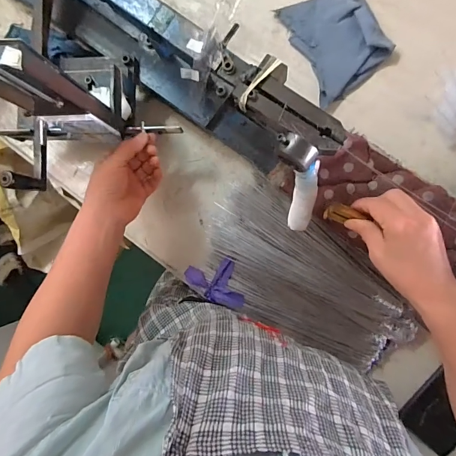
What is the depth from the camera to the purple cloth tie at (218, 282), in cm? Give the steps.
Edge pixels: (184, 276), (235, 263)
Real size across the line of sight ≈ 7.4 cm
Size in the image = √((235 − 184)² + (276 − 263)²) = 53 px
Focal length ≈ 340 px
Depth = focal length × real size ÷ size in the image = 340 × 7.4 ÷ 53 = 47.5 cm
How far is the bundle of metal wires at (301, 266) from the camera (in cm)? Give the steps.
Edge pixels: (214, 202), (396, 346)
Real size across the line of sight ≈ 31.1 cm
Size in the image = √((396 − 214)² + (346 − 202)²) = 232 px
Depth = focal length × real size ÷ size in the image = 340 × 31.1 ÷ 232 = 45.6 cm
